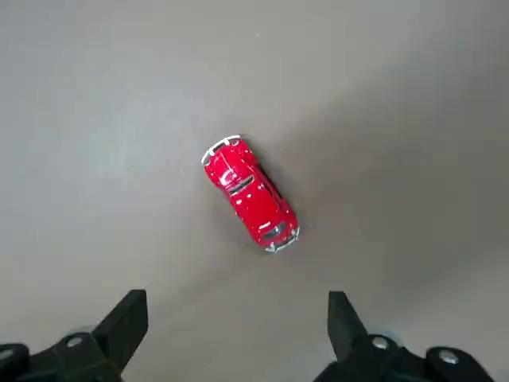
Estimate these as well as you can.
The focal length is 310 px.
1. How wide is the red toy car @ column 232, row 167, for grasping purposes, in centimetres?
around 4.0 cm
